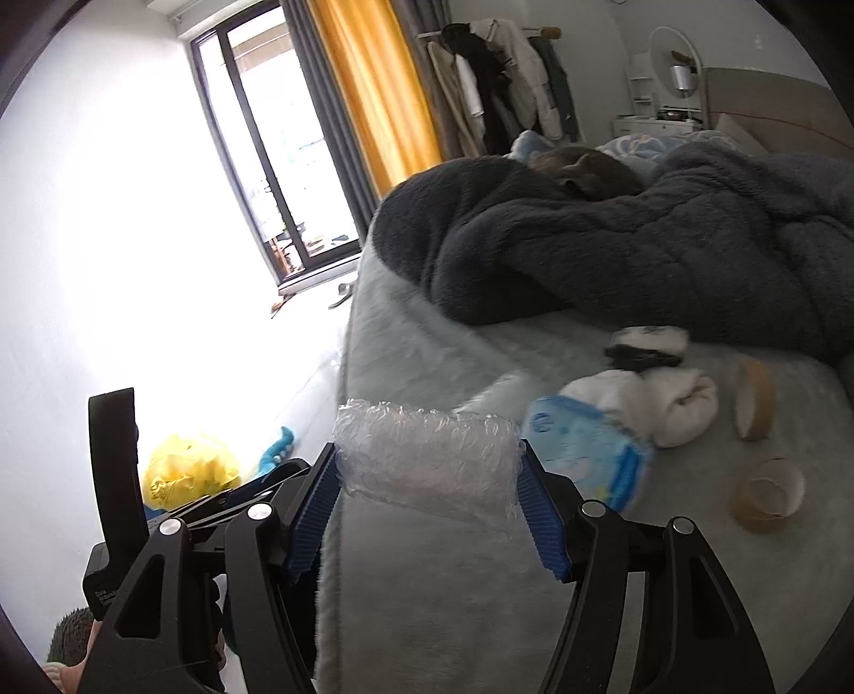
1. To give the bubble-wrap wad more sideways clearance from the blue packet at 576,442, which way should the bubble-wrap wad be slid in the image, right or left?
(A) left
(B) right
(A)
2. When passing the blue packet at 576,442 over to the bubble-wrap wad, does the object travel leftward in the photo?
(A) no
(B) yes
(B)
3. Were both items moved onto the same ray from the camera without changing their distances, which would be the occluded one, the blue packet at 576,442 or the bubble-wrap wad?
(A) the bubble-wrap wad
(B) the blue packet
(B)
